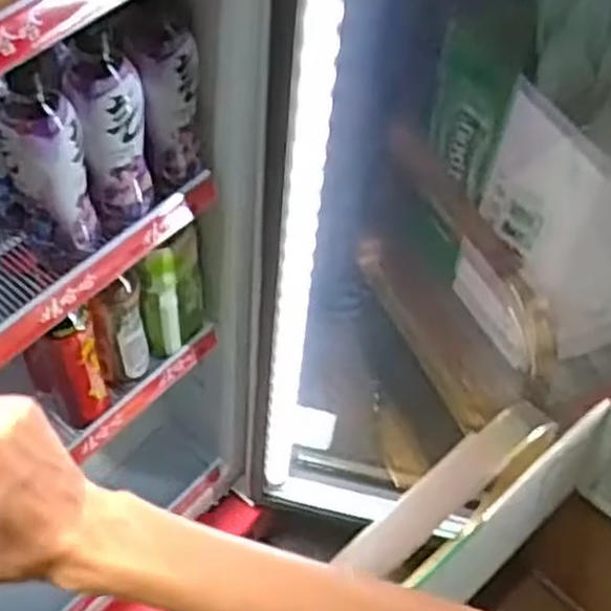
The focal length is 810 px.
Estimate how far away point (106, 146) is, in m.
0.68
